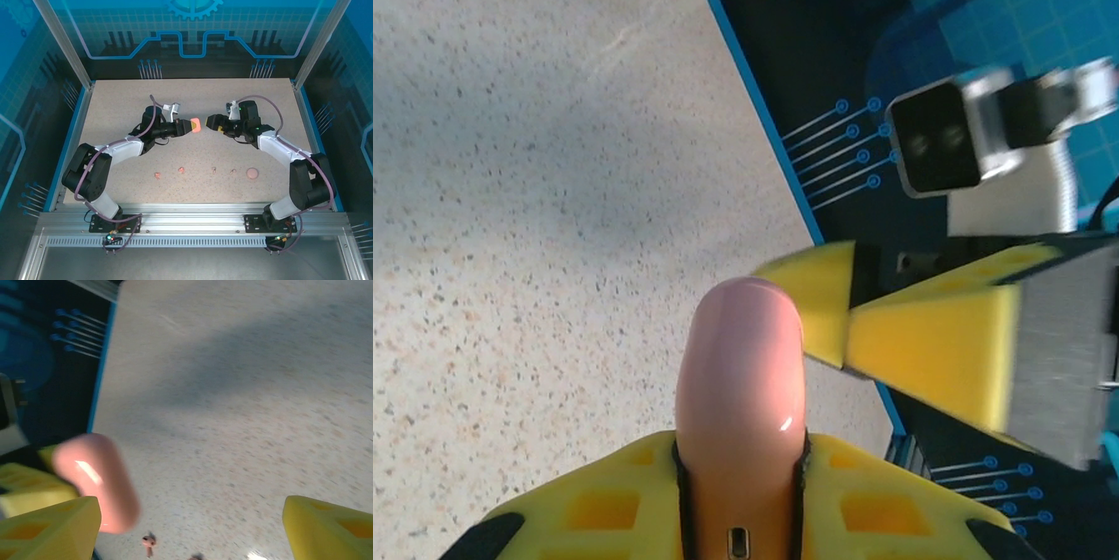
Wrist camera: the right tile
Q1. i need the depth for the surface at 688,300
(Unit: centimeters) No need to be exact.
A1. 38 cm.

Q2. What depth does the camera see the surface at 674,469 at, in centimeters? No need to be exact.
A2. 7 cm.

Q3. The case located at 739,385 or the surface at 443,285: which one is nearer the camera?
A3. The case located at 739,385.

Q4. From the camera, how far is the surface at 997,356, in centimeters? No need to be exact.
A4. 11 cm.

Q5. From where the camera sits, does the surface at 907,530 lie nearer than the surface at 1003,330? Return a boolean.
A5. True

Q6. Estimate the distance between the camera and the surface at 600,407. (Unit: centimeters) No need to be exact.
A6. 28 cm.

Q7. How far is the surface at 688,300 located from the case located at 739,385, in centimeters? No need to be exact.
A7. 31 cm.

